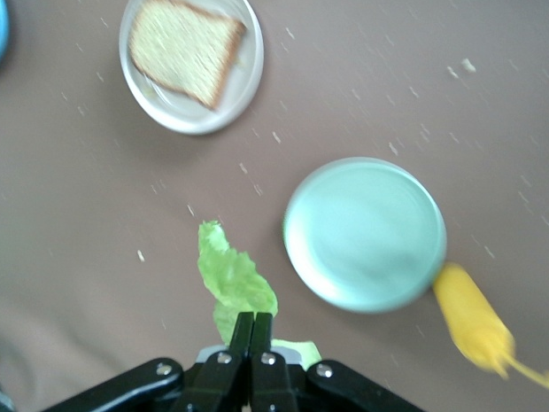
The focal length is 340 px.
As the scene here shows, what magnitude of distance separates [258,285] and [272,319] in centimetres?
6.7

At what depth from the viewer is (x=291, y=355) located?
13.5cm

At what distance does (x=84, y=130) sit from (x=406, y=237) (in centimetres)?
50.9

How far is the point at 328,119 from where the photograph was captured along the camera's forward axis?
444 mm

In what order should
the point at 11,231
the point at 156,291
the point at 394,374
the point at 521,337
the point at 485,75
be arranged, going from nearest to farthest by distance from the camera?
the point at 485,75 < the point at 521,337 < the point at 394,374 < the point at 156,291 < the point at 11,231

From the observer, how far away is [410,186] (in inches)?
16.44

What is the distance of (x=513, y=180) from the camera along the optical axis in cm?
40.4

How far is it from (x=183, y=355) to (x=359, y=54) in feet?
1.773

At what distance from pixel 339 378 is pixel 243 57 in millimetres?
429

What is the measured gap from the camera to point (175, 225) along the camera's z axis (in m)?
0.537

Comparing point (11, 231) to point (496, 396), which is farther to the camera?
point (11, 231)

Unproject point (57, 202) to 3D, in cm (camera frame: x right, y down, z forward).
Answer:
(-37.0, -0.6, 58.7)

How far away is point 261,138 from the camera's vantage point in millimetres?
472

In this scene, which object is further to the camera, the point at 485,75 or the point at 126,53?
the point at 126,53

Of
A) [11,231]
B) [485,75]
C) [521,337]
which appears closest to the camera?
[485,75]

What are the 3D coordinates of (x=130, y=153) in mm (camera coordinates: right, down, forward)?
(-222, -80, 531)

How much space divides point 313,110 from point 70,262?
1.632 feet

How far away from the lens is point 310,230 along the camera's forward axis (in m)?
0.474

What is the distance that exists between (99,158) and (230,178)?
0.224 m

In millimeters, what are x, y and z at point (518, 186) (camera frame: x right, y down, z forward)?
(293, -23, 404)

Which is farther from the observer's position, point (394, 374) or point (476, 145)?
point (394, 374)

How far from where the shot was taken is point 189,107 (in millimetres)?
479

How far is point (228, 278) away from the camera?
22.4cm
